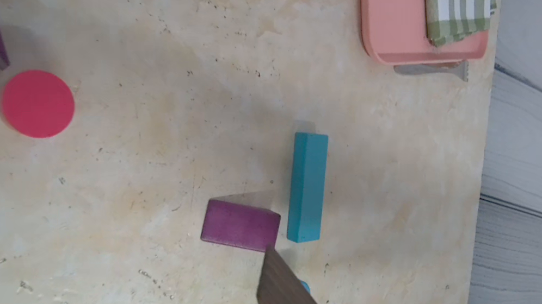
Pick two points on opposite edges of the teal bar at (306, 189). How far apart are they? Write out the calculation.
True size ≈ 9.0 cm
Edges: (302, 242), (312, 133)
Size in pixels = √((312 - 302)² + (242 - 133)²) = 109 px
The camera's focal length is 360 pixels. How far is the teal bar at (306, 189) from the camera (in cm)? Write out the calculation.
Distance = focal length · true size / size in pixels = 360 · 9.0 / 109 = 29.7 cm
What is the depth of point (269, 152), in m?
0.307
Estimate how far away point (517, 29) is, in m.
0.616
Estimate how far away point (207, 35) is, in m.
0.260
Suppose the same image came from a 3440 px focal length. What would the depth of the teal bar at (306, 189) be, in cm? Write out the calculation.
Distance = focal length · true size / size in pixels = 3440 · 9.0 / 109 = 284.0 cm
